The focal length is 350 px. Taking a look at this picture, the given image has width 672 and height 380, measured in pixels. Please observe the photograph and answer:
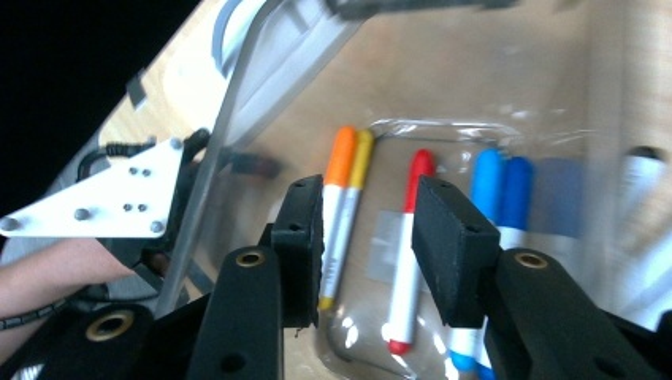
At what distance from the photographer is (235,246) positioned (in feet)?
1.005

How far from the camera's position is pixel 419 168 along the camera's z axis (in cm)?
23.7

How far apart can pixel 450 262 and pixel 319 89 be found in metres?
0.266

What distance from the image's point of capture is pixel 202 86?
0.378m

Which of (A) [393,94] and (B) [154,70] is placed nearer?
(A) [393,94]

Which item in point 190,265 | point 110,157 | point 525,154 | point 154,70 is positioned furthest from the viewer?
point 154,70

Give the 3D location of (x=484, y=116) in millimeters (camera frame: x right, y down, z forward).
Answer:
(108, -53, 250)

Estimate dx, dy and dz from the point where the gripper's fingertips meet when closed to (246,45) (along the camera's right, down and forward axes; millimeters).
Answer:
(-56, -84, 70)

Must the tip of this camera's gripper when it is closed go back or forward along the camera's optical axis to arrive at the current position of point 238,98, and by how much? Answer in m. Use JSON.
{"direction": "forward", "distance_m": 0.063}

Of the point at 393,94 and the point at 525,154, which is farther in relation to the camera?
the point at 393,94

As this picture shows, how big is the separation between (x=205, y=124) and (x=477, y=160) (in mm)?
271

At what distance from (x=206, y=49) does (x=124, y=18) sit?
53.1 cm

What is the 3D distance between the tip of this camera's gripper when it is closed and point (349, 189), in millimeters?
142

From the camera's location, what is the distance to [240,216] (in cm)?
31.2

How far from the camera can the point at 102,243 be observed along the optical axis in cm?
22.0

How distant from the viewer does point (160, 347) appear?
0.060m

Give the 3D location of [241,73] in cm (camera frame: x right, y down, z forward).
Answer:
(-4.9, -6.0, 17.9)

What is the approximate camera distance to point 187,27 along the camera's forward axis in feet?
1.380

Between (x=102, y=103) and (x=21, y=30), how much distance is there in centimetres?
23.4

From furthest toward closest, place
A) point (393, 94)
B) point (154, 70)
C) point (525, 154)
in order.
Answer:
point (154, 70) → point (393, 94) → point (525, 154)

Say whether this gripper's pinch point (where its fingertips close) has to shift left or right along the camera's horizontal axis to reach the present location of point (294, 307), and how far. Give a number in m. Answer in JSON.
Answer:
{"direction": "left", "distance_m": 0.018}

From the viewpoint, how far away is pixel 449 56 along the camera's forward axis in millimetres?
274

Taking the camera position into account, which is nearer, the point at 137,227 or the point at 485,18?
the point at 137,227

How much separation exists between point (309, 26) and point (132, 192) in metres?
0.137

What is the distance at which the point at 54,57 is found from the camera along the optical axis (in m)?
0.796

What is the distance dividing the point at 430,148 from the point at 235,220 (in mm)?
181

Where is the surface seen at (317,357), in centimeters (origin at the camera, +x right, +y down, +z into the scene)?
(-1.3, 12.2, 25.0)
